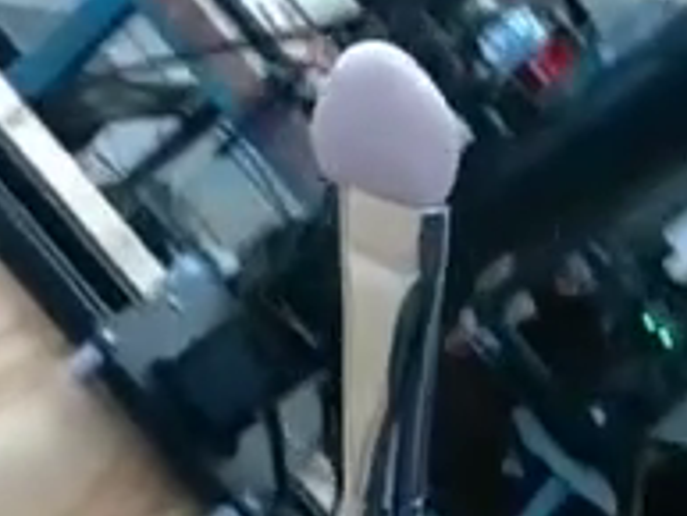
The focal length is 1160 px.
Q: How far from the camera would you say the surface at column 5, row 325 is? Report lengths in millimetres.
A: ~538mm
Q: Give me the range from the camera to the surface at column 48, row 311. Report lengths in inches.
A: ~22.9in
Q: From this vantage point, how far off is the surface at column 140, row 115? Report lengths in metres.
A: ~2.351m
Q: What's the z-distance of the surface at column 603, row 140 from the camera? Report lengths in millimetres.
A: ~502mm
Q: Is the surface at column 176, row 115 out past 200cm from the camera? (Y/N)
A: Y
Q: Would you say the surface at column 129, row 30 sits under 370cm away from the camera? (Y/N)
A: Y
